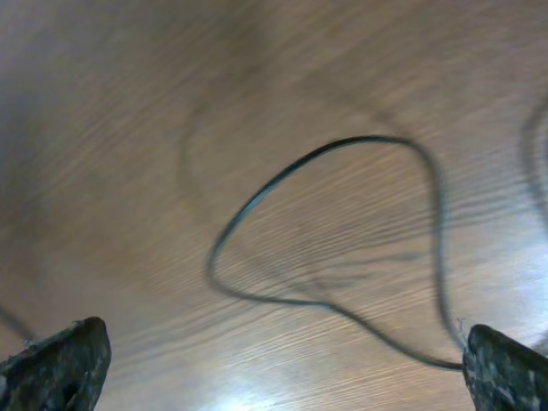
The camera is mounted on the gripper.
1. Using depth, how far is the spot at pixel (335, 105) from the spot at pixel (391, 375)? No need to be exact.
Looks like 19 cm.
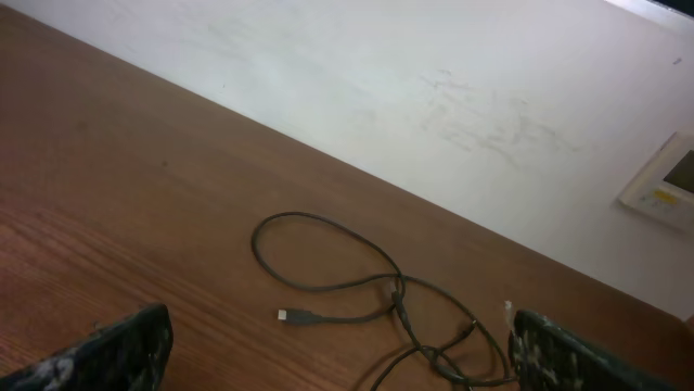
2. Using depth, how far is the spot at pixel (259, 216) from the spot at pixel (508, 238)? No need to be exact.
Looks like 45 cm.
